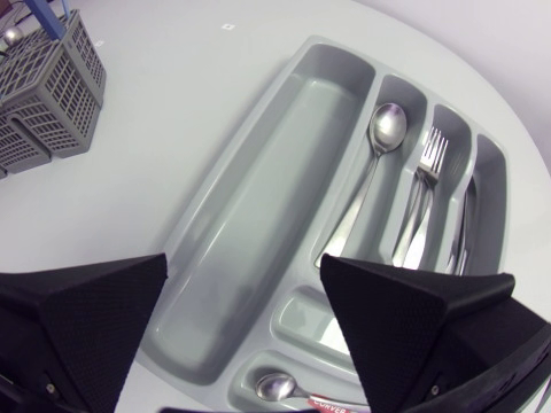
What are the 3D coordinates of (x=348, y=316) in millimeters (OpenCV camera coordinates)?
(26, 38, 83)

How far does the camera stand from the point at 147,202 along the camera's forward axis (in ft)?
0.74

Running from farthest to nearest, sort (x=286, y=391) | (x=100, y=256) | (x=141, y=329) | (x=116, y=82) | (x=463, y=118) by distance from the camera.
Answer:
1. (x=116, y=82)
2. (x=463, y=118)
3. (x=100, y=256)
4. (x=286, y=391)
5. (x=141, y=329)

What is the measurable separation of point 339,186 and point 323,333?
0.12 metres

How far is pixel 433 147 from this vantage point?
25.9 cm

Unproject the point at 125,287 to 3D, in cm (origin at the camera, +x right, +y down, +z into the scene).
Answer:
(-4.2, 2.4, 6.4)

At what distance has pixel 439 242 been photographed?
0.21 meters

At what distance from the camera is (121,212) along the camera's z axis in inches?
8.66

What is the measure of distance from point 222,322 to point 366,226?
15.4 cm

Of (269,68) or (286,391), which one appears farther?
(269,68)

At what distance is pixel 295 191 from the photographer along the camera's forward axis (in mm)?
242

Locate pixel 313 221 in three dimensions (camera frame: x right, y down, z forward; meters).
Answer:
(0.027, 0.011, 0.182)

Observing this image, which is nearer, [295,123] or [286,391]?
[286,391]

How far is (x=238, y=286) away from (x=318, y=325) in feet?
0.24

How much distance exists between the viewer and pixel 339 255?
223 millimetres

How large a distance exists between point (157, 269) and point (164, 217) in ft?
0.48

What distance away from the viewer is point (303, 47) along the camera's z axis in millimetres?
239

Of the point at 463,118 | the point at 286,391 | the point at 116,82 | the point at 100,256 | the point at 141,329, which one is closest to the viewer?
the point at 141,329

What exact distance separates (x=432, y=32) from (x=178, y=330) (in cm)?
67.5

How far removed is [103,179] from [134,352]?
0.729 ft

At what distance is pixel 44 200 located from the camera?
21.3 centimetres

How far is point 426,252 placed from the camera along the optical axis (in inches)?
8.82

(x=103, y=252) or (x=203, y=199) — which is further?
(x=103, y=252)
